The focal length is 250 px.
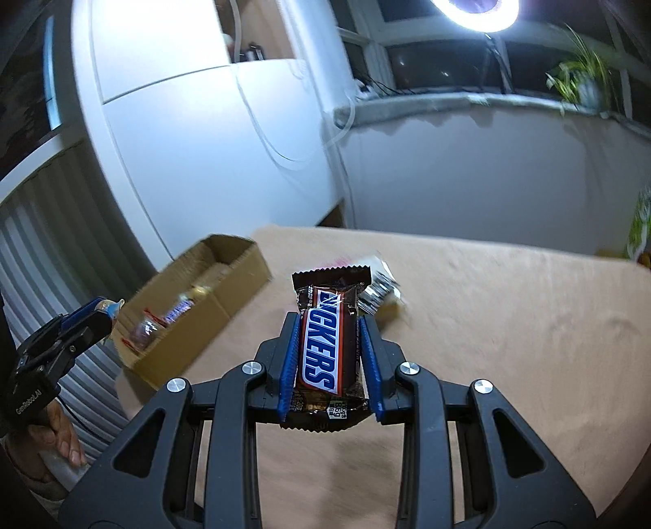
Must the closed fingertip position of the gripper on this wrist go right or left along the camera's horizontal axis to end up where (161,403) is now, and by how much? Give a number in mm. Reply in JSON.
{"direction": "left", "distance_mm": 50}

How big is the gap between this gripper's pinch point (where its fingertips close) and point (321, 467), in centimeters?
13.8

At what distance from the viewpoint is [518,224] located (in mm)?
604

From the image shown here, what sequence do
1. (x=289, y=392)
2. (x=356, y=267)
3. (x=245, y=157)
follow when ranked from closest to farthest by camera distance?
(x=289, y=392) → (x=356, y=267) → (x=245, y=157)

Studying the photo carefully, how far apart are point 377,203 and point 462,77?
0.977m

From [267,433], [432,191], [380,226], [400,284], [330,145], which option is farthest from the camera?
[380,226]

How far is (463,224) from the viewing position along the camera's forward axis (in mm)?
715

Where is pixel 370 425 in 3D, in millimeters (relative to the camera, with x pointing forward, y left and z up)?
(178, -37, -142)

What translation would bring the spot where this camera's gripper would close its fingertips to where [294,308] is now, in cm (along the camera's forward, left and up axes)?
(19.2, 4.3, -2.9)

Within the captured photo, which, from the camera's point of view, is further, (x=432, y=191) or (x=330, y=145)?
(x=330, y=145)

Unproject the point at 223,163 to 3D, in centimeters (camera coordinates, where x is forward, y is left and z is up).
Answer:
(47.9, 22.1, 20.3)

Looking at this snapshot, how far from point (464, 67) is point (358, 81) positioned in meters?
0.661

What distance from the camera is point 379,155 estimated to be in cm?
73.9

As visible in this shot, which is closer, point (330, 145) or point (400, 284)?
point (400, 284)

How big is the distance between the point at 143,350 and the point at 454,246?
50.1cm

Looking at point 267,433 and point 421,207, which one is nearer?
point 267,433

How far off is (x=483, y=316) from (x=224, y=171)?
52.9 cm

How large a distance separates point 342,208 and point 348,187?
0.288 feet

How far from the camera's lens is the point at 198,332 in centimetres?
28.3

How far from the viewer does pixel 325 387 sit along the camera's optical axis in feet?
0.299

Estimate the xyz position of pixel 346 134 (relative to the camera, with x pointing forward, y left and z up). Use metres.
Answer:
(0.749, -0.064, 0.404)

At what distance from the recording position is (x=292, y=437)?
18.2 cm

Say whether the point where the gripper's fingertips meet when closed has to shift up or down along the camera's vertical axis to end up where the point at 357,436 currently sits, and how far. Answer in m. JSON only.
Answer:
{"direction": "down", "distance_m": 0.113}

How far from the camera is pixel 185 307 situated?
13.35 inches

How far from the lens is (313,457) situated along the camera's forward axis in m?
0.162

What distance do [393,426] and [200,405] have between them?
0.569 feet

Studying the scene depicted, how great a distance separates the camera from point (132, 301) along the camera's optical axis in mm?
332
